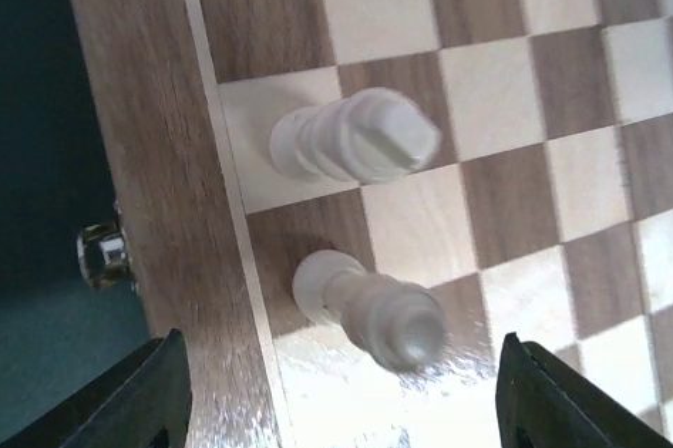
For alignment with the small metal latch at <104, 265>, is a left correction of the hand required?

Yes

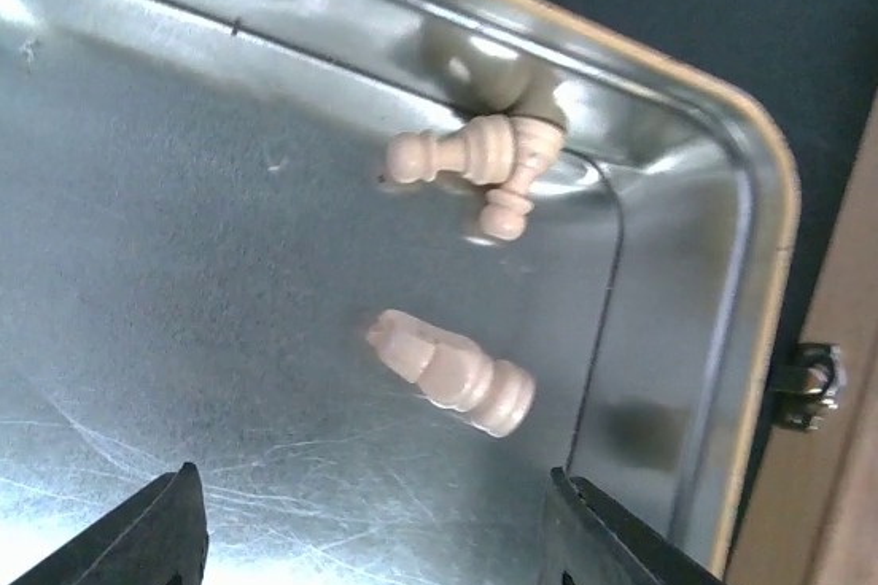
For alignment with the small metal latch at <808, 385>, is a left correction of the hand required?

No

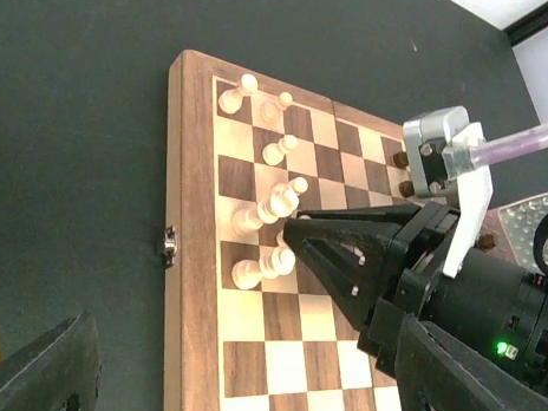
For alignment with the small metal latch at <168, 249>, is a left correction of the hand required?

Yes

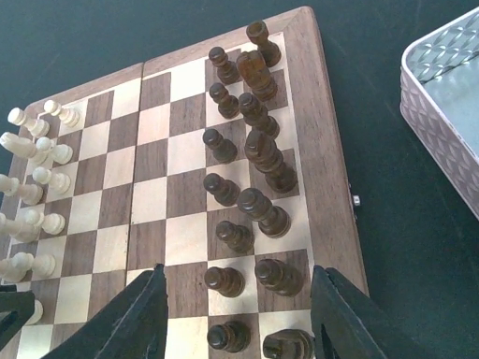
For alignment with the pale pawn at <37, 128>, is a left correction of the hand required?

Yes

